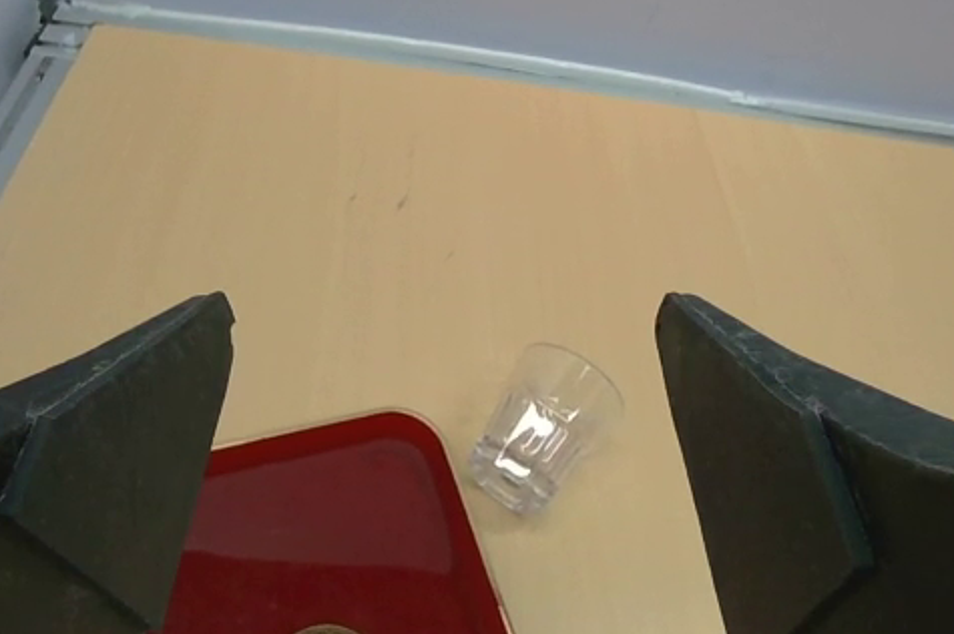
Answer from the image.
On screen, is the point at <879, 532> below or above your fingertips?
below

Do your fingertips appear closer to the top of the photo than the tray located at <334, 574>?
yes

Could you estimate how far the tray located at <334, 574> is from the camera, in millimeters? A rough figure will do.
368

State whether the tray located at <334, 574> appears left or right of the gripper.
left

